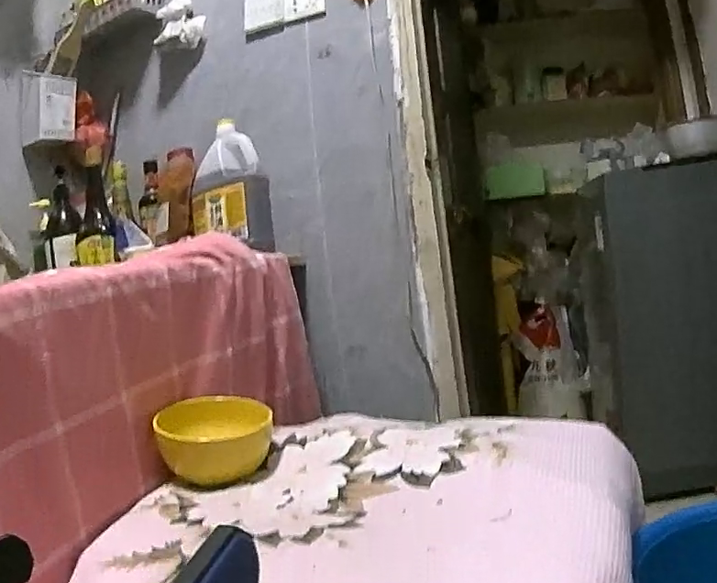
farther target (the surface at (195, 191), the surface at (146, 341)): surface at (195, 191)
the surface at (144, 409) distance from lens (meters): 0.589
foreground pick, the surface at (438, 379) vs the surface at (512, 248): surface at (438, 379)
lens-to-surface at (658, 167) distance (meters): 1.158
